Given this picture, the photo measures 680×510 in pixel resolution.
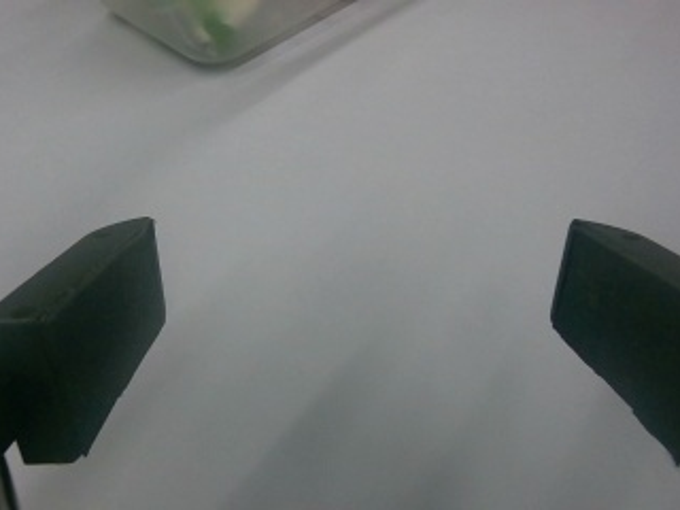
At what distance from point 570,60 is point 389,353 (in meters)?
0.186

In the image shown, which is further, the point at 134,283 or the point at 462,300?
the point at 462,300

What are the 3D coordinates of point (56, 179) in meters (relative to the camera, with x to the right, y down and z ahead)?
(-0.125, -0.033, 0.198)

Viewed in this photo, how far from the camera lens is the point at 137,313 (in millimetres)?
87

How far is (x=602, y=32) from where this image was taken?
24.6cm

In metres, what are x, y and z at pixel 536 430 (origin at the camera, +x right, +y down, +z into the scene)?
(0.053, 0.047, 0.126)

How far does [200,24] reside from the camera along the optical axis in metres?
0.223

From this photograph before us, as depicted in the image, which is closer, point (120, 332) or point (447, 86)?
point (120, 332)

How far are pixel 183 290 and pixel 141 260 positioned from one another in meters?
0.074

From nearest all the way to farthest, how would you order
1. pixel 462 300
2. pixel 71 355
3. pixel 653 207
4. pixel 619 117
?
1. pixel 71 355
2. pixel 462 300
3. pixel 653 207
4. pixel 619 117

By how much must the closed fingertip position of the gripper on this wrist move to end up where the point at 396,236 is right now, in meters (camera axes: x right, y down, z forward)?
(0.019, -0.002, 0.061)

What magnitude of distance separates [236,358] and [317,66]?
164 mm

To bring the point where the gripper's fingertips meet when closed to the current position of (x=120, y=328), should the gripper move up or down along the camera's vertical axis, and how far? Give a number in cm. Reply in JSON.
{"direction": "down", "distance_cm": 1.8}

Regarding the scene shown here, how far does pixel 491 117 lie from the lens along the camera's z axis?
0.208 metres

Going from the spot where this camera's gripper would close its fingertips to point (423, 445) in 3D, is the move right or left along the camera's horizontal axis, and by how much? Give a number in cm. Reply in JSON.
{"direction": "right", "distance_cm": 2.1}

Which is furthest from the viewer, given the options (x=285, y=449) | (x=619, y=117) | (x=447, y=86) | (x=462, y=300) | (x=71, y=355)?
(x=447, y=86)

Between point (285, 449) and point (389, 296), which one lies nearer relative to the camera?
point (285, 449)

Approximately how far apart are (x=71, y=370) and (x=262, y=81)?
0.199m

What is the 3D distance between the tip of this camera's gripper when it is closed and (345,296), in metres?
0.050

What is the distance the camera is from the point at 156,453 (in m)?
0.126

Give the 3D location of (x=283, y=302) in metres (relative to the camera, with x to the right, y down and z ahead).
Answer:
(-0.019, 0.016, 0.154)

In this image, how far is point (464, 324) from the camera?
146 mm

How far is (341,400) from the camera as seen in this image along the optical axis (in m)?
0.133

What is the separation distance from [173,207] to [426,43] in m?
0.161

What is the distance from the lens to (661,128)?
0.650ft

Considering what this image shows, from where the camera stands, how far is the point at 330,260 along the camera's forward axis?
6.46 inches

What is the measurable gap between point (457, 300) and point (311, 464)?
0.223 feet
